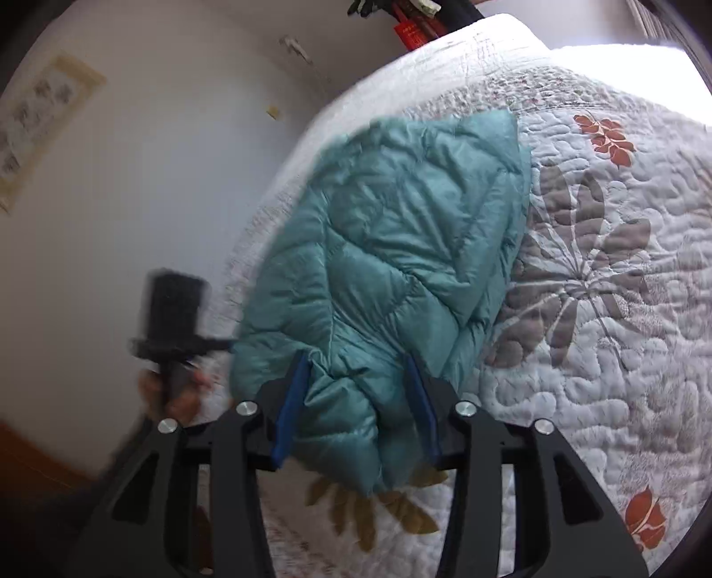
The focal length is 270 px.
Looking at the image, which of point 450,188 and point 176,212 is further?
point 176,212

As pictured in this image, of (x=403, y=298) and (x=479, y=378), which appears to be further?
(x=479, y=378)

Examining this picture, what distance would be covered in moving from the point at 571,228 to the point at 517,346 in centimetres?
10.2

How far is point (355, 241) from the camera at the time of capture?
0.513ft

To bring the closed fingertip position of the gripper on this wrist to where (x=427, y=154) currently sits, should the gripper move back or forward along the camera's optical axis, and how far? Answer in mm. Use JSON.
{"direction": "forward", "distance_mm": 35}

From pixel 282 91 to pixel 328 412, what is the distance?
6.925ft

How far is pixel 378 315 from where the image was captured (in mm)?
138

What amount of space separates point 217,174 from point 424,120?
51.49 inches

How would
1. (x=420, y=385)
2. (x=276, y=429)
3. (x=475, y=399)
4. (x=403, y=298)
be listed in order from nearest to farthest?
(x=276, y=429)
(x=420, y=385)
(x=403, y=298)
(x=475, y=399)

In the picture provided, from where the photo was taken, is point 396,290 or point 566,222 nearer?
point 396,290

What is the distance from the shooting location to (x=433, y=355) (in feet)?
0.423

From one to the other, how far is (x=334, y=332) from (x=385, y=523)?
157mm

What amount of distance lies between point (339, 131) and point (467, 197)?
28.42 inches

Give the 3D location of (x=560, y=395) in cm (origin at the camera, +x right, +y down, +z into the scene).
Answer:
(12.1, 6.2, 12.2)

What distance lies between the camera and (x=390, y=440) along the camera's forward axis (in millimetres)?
125

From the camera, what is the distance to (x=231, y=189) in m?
1.344

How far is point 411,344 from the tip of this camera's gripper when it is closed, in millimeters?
27

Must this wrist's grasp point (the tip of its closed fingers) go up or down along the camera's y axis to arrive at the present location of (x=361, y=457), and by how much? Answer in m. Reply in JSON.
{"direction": "down", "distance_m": 0.043}

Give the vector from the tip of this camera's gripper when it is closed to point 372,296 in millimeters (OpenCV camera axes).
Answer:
(6, -34, 10)

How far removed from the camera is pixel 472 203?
14.7cm

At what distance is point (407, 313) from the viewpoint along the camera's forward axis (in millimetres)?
134

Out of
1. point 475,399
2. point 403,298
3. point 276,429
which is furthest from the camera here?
point 475,399

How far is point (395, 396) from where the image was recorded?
124mm

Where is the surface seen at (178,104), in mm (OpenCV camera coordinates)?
(-1042, -1088, 1036)

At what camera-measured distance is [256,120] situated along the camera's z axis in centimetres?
141.2

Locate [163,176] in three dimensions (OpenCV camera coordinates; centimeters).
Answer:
(-100.6, -59.6, 105.5)

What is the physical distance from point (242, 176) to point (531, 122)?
1530mm
